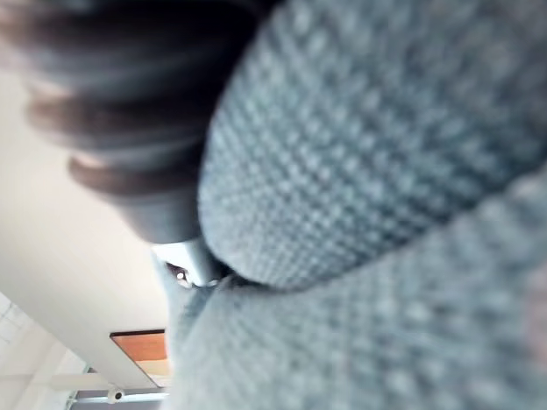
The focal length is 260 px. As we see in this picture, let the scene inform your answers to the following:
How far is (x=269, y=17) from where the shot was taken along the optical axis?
0.217 feet

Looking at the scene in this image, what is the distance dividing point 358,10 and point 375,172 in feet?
0.13

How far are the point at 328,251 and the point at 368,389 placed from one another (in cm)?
4.3

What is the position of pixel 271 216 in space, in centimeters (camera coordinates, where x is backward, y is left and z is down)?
(-8.4, 0.1, 0.4)

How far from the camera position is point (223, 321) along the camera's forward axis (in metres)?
0.08

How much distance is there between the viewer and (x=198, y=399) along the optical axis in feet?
0.24

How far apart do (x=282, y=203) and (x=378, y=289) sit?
0.04 metres

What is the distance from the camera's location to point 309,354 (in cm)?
6.0

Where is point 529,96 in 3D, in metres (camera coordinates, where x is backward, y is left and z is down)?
(-0.065, -0.062, -0.026)

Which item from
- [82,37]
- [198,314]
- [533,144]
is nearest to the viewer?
[82,37]

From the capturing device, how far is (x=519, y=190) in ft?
0.23

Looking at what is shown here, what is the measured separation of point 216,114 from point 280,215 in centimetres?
3.9

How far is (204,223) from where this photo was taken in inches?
3.08

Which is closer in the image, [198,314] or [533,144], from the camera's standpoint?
[533,144]

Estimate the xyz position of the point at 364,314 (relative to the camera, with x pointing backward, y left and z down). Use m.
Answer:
(-0.061, -0.021, 0.025)

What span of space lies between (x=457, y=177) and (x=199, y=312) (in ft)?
0.30

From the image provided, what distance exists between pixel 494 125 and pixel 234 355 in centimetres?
9.1

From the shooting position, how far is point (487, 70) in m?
0.06

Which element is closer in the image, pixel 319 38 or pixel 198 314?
pixel 319 38

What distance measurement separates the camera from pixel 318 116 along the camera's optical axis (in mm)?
79

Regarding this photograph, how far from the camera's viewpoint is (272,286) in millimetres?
75

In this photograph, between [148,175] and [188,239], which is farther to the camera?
[188,239]

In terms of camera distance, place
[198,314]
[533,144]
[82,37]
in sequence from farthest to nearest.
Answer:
[198,314] → [533,144] → [82,37]
